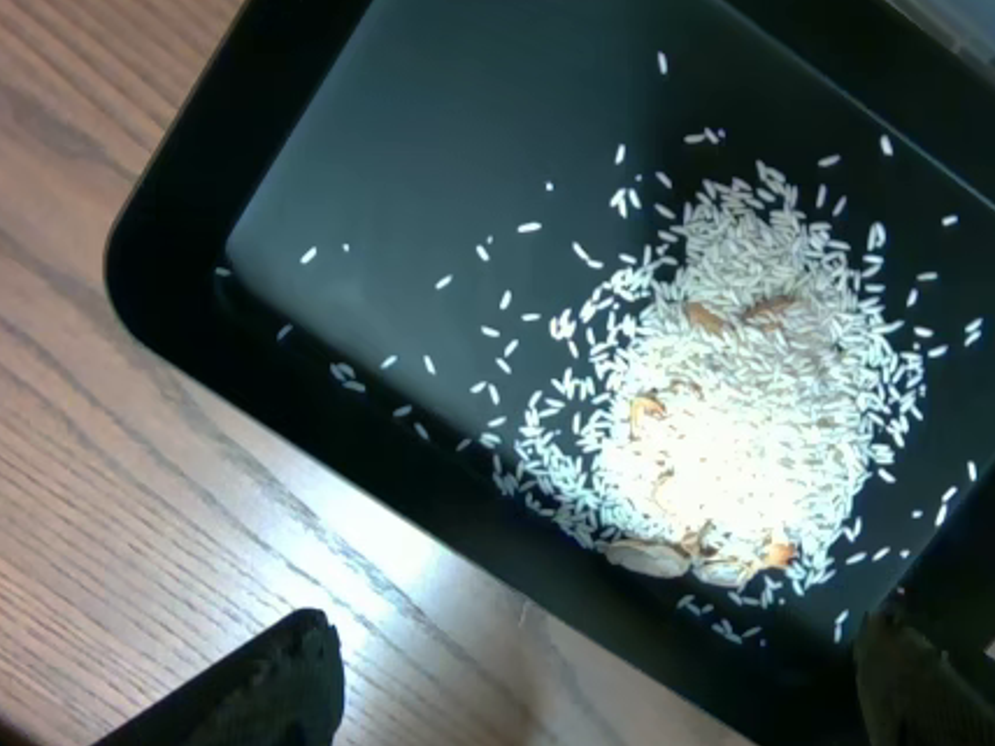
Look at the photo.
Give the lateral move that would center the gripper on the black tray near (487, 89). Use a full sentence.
In the left-right direction, the black tray is displaced from the claw by 33mm to the left.
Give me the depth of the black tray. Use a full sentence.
The camera sees the black tray at a depth of 234mm.
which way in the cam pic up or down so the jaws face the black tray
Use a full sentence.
In the camera picture, the vertical way to aim at the black tray is up.
